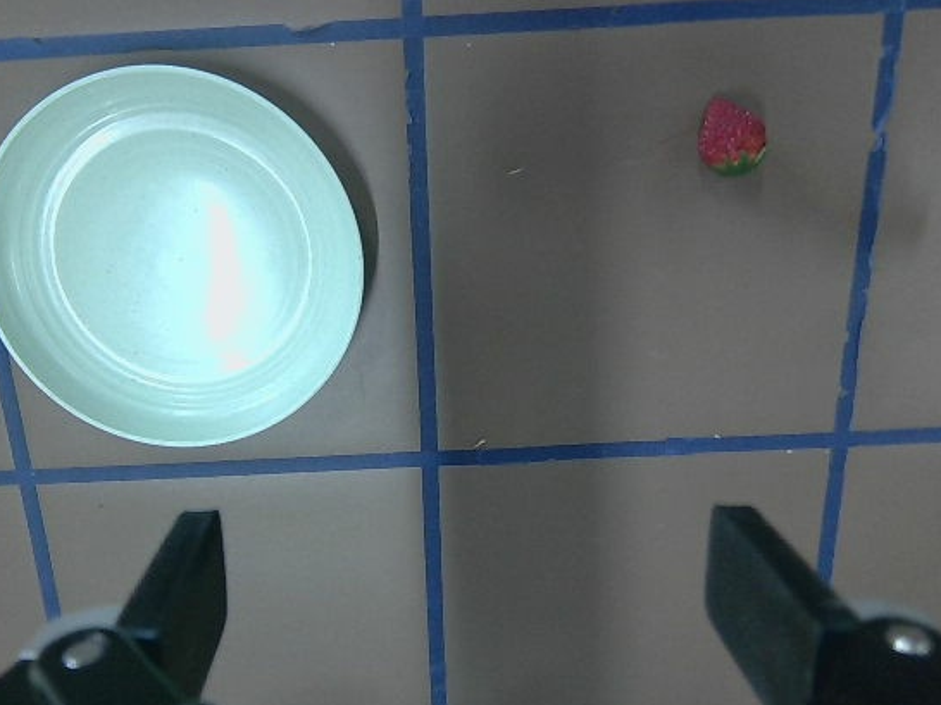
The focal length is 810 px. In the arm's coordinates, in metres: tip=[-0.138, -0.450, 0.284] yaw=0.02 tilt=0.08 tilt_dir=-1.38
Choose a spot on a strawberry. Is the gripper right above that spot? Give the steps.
Strawberry: pixel (731, 133)
Spot straight below the gripper: (432, 252)
Error right in the picture ≈ 0.146 m
Error up in the picture ≈ 0.061 m
Picture right, in the arm's axes = (cos(yaw), sin(yaw)) = (cos(0.02), sin(0.02)) = (1.000, 0.020)
Picture up, in the arm's axes = (-sin(yaw), cos(yaw)) = (-0.020, 1.000)
Move = error right × picture right + error up × picture up = 0.146 × (1.000, 0.020) + 0.061 × (-0.020, 1.000) = (0.145, 0.064) m
Goal = tip + move = (-0.138, -0.450) + (0.145, 0.064) = (0.007, -0.386) m
Length of the move = √(0.145² + 0.064²) = 0.158 m
Lined up (within 0.02 m)? 0.158 ≥ 0.02, so no
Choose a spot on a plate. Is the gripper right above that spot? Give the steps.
Plate: pixel (169, 249)
Spot straight below the gripper: (432, 252)
Error right in the picture ≈ -0.140 m
Error up in the picture ≈ 0.006 m
Picture right, in the arm's axes = (cos(yaw), sin(yaw)) = (cos(0.02), sin(0.02)) = (1.000, 0.020)
Picture up, in the arm's axes = (-sin(yaw), cos(yaw)) = (-0.020, 1.000)
Move = error right × picture right + error up × picture up = -0.140 × (1.000, 0.020) + 0.006 × (-0.020, 1.000) = (-0.140, 0.003) m
Goal = tip + move = (-0.138, -0.450) + (-0.140, 0.003) = (-0.278, -0.447) m
Length of the move = √((-0.140)² + 0.003²) = 0.140 m
Lined up (within 0.02 m)? 0.140 ≥ 0.02, so no
